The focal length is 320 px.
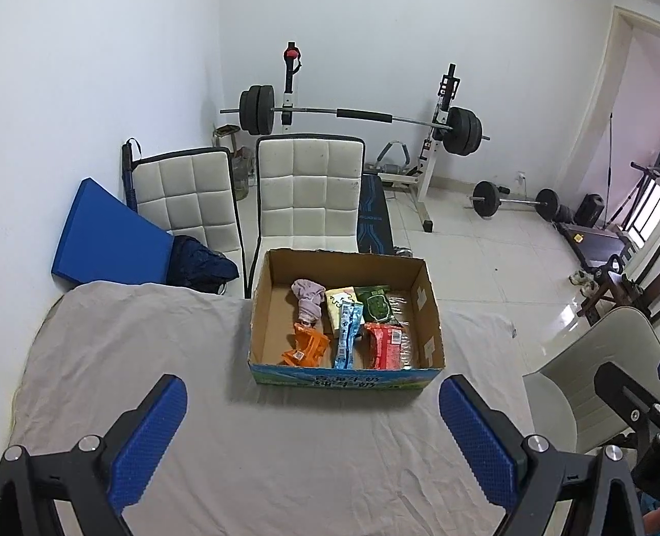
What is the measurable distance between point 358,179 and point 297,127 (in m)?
1.11

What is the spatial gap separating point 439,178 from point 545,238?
109.4cm

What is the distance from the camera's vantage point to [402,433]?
1.687ft

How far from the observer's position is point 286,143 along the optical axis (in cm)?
105.8

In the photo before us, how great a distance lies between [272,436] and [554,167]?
302.7 cm

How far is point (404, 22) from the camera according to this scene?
1.52 metres

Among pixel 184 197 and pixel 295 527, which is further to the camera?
pixel 184 197

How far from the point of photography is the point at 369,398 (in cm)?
55.9

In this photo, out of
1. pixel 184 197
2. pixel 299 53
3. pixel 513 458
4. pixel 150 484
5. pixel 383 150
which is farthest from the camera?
pixel 383 150

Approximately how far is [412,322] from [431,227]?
156.6 centimetres

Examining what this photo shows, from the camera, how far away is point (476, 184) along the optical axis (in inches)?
96.25

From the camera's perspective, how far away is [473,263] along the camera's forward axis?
1.91 m

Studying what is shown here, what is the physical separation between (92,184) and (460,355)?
1.06 meters

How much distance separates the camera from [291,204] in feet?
3.99

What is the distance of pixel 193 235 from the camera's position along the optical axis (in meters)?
1.12

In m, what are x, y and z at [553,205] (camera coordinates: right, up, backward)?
(2.059, 0.592, -2.300)

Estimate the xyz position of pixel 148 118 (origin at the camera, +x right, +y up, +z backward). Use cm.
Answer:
(-71.9, 61.8, -100.3)

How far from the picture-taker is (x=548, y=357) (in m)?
1.45

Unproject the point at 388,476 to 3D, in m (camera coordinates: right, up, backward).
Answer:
(0.109, -0.364, -0.455)

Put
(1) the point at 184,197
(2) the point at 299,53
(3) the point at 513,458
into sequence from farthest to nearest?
(2) the point at 299,53
(1) the point at 184,197
(3) the point at 513,458

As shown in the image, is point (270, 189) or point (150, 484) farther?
point (270, 189)

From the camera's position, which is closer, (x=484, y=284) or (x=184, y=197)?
(x=184, y=197)

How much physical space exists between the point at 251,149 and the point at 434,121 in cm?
126.2
